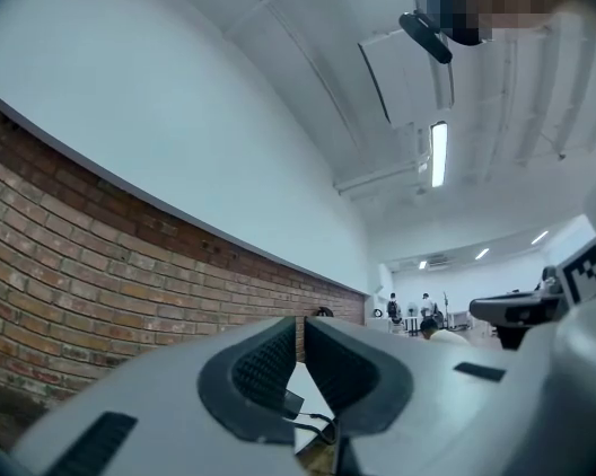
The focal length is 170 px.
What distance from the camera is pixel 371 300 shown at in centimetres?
296.2

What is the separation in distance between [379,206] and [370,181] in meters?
1.385

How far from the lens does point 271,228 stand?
106.8cm

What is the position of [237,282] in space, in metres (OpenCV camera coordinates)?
(-0.347, 0.259, 0.930)

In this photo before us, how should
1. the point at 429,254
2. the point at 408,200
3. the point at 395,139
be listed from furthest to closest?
the point at 408,200 → the point at 429,254 → the point at 395,139

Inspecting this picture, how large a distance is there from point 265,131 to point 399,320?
404.5 cm

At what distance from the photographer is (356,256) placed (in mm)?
2589

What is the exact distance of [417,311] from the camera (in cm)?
533.7

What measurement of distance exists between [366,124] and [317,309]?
2.370m

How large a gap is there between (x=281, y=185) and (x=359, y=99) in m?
1.585

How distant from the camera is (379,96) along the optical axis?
122.1cm

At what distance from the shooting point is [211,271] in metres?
0.810

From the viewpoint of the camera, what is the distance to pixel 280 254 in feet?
3.574

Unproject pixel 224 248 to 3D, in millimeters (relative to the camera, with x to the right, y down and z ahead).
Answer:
(-413, 62, 900)

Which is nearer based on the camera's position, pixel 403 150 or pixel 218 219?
pixel 218 219

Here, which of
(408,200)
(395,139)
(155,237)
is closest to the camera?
(155,237)

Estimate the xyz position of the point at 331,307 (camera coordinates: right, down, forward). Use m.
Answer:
(0.380, 0.796, 1.847)

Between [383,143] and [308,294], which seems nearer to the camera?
[308,294]

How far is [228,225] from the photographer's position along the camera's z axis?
0.796 meters

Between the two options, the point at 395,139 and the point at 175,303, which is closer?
the point at 175,303

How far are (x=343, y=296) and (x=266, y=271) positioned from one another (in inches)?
57.87

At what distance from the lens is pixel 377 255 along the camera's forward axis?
3.282m

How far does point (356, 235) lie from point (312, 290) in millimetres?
1609
